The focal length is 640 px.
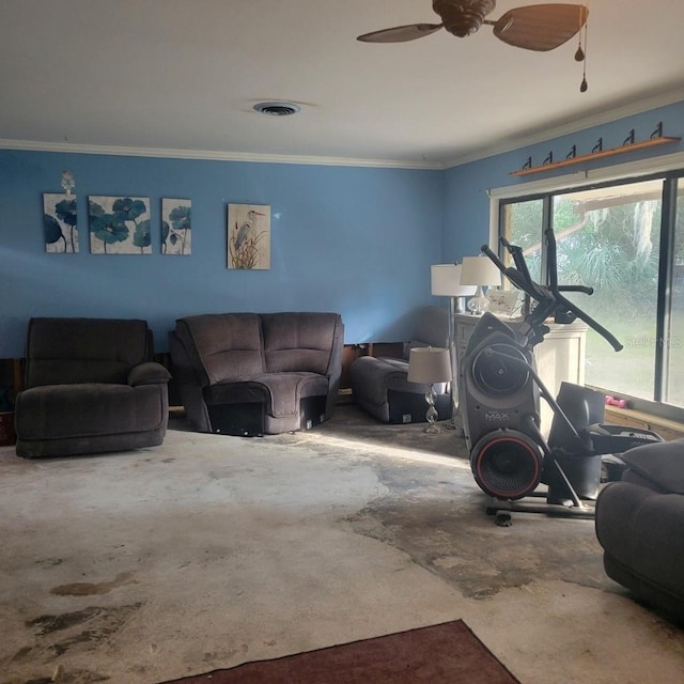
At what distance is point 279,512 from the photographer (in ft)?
11.4

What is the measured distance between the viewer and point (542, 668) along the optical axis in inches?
83.4

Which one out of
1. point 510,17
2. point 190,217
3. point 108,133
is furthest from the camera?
point 190,217

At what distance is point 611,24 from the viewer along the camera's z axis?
274 centimetres

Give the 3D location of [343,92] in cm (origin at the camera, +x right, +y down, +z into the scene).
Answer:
(1, -146, 378)

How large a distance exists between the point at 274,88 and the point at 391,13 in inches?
48.1

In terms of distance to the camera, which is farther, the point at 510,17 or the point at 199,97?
the point at 199,97

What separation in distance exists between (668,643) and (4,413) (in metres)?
4.65

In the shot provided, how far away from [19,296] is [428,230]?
3842 mm

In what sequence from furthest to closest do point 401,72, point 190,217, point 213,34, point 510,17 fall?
point 190,217 > point 401,72 > point 213,34 > point 510,17

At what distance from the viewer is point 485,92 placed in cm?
380

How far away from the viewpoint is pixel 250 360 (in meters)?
5.57

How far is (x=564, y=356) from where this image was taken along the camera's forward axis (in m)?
4.42

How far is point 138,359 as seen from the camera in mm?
5246

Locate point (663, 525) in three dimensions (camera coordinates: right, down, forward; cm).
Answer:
(114, 65, 228)

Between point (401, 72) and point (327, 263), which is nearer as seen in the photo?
point (401, 72)

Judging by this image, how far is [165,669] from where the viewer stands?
6.93ft

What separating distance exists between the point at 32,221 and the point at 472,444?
4.12m

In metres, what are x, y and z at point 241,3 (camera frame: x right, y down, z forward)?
(-0.39, -1.32, 2.51)

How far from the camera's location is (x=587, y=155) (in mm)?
4359

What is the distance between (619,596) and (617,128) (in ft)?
10.00

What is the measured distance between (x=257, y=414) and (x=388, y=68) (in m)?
2.86

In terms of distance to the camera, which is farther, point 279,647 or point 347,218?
point 347,218
